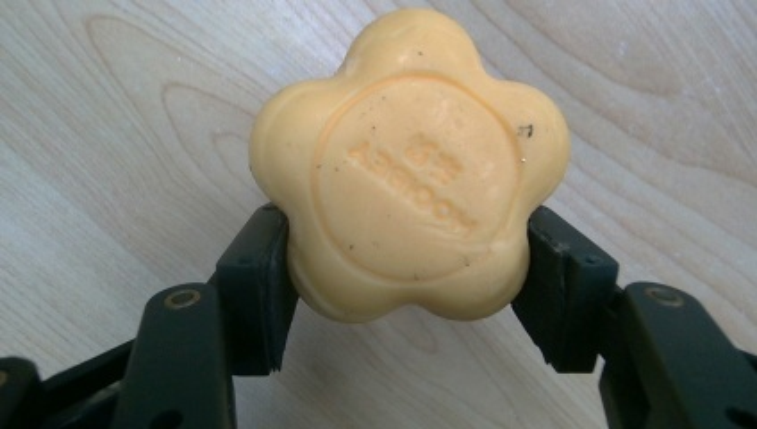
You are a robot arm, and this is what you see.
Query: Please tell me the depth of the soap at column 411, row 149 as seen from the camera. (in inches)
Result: 2.6 in
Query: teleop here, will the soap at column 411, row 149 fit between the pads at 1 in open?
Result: no
